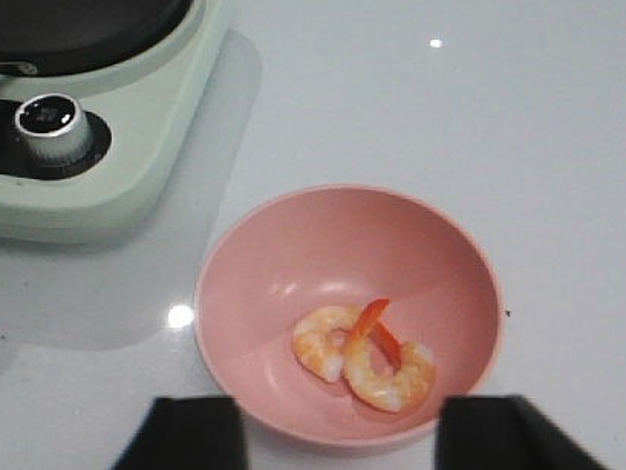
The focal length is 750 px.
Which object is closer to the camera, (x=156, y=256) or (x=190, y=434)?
(x=190, y=434)

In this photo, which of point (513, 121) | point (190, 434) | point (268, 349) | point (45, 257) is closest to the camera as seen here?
point (190, 434)

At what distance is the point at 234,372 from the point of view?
0.329 metres

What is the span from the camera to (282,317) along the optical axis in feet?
1.214

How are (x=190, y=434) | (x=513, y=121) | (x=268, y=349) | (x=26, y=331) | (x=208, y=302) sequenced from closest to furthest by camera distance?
(x=190, y=434), (x=208, y=302), (x=268, y=349), (x=26, y=331), (x=513, y=121)

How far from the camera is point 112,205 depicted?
367mm

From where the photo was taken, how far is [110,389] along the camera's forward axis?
1.189 ft

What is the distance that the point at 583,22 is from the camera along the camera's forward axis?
53.9cm

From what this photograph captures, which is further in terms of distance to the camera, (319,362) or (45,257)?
(45,257)

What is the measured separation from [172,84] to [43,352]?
0.155 metres

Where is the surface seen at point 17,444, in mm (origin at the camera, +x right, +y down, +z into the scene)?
(-134, 95, 345)

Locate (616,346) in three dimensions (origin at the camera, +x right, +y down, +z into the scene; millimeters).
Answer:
(152, 56, 371)

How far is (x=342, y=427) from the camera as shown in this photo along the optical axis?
1.106ft

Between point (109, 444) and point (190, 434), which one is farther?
point (109, 444)

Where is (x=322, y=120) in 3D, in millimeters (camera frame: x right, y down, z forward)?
(6, -73, 479)

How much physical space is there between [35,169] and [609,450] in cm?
30.2

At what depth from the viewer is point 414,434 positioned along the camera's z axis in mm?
282

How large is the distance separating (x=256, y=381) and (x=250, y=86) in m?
0.228

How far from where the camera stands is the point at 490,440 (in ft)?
0.326

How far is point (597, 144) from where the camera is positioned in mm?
460

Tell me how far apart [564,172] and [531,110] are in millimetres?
55

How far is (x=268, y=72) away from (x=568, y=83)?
20.0cm
